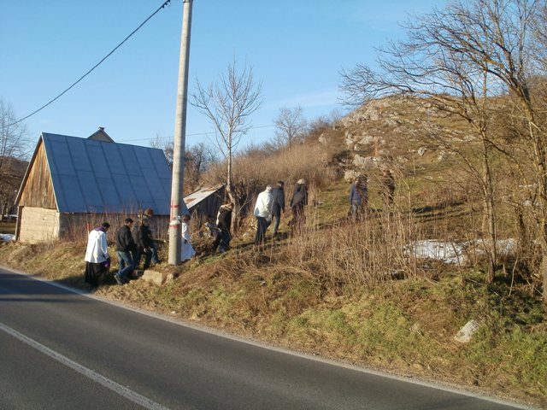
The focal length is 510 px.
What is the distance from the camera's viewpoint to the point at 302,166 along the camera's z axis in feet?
90.9

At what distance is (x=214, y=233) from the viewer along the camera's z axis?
13.9 m

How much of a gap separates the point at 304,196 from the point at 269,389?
9.60 metres

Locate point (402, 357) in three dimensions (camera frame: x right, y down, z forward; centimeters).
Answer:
(181, 214, 708)

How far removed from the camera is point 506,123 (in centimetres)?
826

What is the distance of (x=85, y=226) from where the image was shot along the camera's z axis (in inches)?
785

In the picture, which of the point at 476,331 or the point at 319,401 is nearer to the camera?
the point at 319,401

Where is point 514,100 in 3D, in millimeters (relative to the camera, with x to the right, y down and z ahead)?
(3855, -1678, 8102)

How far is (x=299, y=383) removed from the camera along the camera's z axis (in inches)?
235

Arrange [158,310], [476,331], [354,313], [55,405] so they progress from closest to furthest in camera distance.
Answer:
[55,405] → [476,331] → [354,313] → [158,310]

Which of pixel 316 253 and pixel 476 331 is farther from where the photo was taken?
pixel 316 253

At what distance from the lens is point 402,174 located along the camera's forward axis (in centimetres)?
1045

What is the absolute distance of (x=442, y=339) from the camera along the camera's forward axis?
24.1ft

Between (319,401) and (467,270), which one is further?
(467,270)

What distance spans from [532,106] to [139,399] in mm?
7035

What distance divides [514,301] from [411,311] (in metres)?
1.63

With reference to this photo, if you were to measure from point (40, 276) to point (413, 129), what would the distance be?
11769mm

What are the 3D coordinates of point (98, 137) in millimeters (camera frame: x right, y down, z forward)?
(-14952, -5740, 43250)

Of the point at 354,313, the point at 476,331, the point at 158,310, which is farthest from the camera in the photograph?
the point at 158,310

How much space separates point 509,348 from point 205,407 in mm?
4268

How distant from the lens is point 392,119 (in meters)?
9.59

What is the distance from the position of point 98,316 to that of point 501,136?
7.82m

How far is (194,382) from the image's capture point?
582 centimetres
